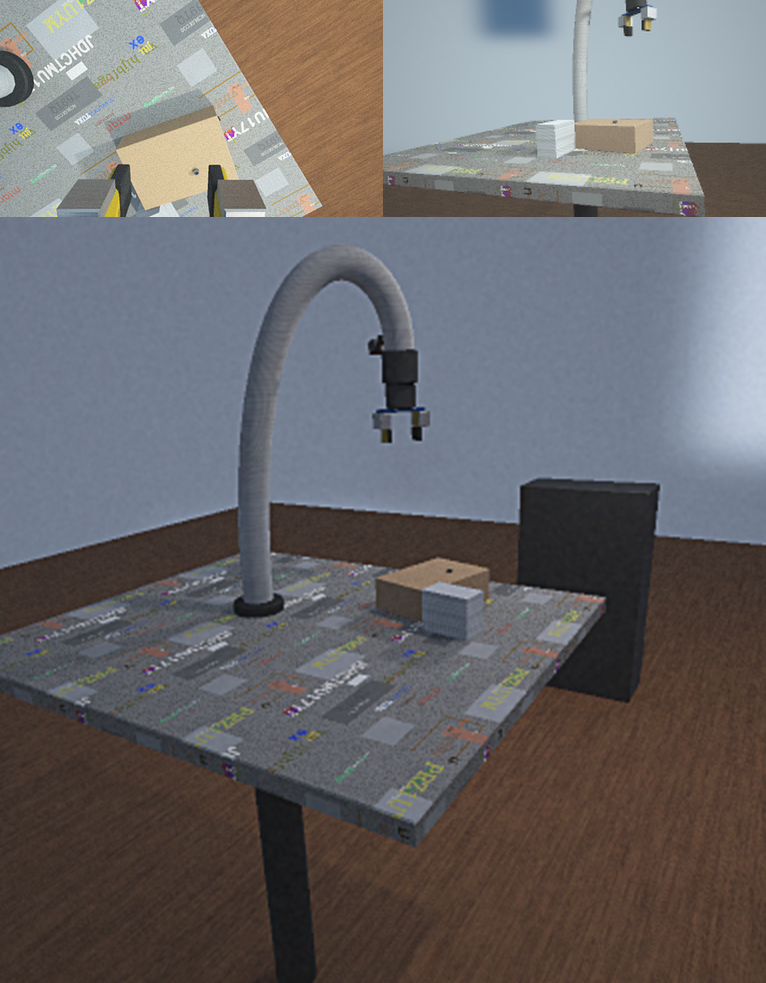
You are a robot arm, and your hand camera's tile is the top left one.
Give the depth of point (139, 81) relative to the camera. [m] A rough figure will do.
0.43 meters.
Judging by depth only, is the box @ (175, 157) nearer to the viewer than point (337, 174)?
Yes.
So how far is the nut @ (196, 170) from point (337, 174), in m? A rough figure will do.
1.40 meters.
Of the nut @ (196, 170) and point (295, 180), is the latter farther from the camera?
Yes.
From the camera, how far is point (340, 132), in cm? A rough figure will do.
142 centimeters.
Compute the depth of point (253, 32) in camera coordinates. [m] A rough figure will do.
1.26 meters.
